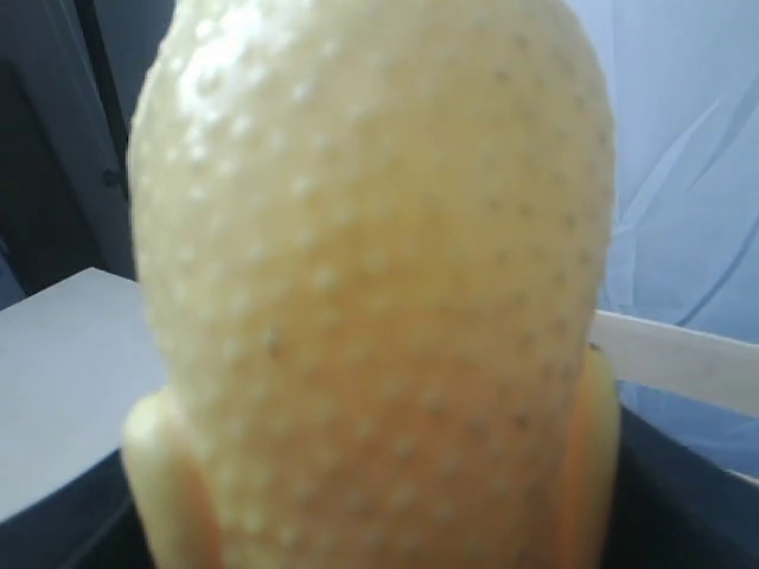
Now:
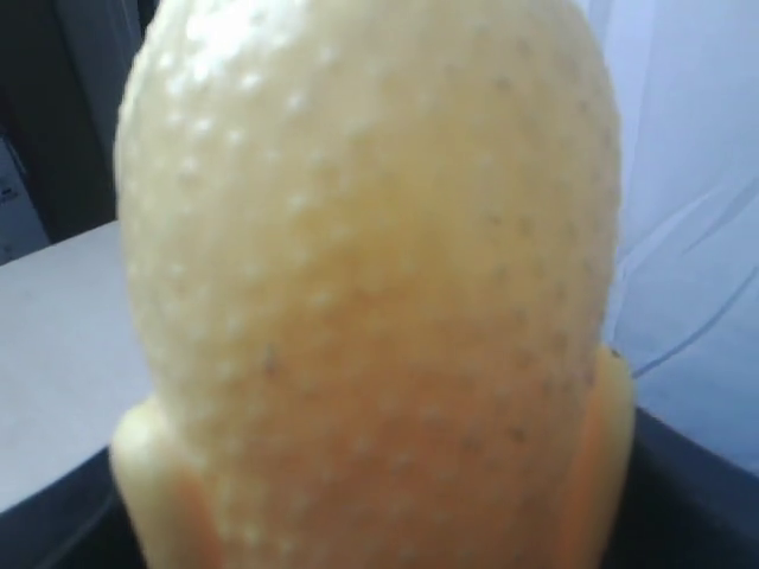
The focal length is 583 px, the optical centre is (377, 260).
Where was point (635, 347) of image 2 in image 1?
[658, 306]
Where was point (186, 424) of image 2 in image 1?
moved
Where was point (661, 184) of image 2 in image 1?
[654, 113]
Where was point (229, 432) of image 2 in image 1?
moved
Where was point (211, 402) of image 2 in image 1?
moved
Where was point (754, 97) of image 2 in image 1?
out of view
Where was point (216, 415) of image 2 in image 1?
moved
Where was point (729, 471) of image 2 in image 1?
on the gripper
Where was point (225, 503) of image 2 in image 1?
moved
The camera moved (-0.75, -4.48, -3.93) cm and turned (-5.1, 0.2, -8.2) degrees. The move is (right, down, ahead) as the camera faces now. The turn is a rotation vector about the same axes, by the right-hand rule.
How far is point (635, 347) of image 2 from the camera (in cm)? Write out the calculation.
Match in image 1: (658, 306)
Lens distortion: small
Without the rotation = (658, 306) rotated by (5.1, -0.2, 8.2) degrees = (648, 293)
Parallax in y = 293 - 347 = -54 px
Pixels from centre = 293 - 260 = 33 px
Depth = (focal length × move down - pixels from centre × move ahead) / parallax = (583 × (-4.48) - 33 × (-3.93)) / (-54) = (-2611.84 - (-129.69)) / (-54) = -2482.15 / (-54) = 46.0 cm
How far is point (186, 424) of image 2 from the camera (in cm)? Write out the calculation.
Match in image 1: it moved, so can't triangulate
Estimated depth ≈ 7.0 cm
